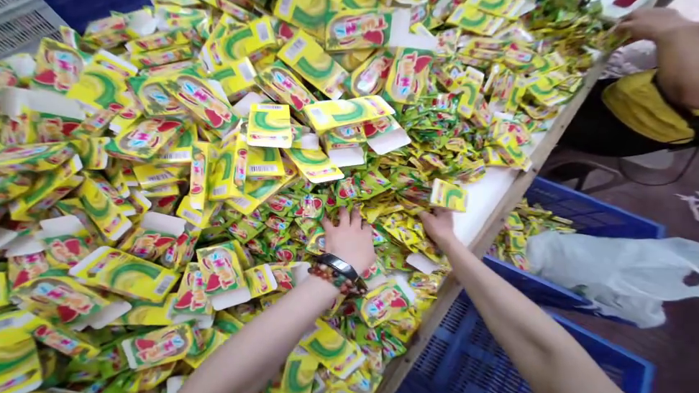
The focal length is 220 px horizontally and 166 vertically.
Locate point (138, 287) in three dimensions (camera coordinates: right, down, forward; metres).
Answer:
(-0.294, 0.167, 0.263)

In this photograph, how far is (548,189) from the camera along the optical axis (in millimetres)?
1133

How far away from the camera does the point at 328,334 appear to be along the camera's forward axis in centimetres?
34.0

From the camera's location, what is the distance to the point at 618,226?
3.657 ft

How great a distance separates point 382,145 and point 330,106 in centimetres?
10.7

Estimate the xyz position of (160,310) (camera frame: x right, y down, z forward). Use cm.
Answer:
(-28.5, 22.7, 28.8)

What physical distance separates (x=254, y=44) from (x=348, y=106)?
0.186m

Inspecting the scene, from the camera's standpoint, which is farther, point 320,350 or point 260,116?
point 320,350

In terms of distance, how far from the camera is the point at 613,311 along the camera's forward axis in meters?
0.792

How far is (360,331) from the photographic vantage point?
0.380 m

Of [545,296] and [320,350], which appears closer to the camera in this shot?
[320,350]

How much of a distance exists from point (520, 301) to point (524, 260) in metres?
0.700

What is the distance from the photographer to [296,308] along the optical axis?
23.6 cm

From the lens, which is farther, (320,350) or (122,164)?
(320,350)

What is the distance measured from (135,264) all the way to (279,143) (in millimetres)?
314

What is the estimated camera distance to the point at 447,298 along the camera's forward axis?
449 millimetres

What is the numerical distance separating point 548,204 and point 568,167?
82.0cm

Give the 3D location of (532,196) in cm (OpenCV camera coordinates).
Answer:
(82.0, 0.4, 118.9)

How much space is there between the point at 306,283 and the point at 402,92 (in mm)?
387

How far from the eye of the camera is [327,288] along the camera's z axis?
0.883ft

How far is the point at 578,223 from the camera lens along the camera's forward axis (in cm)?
118.3
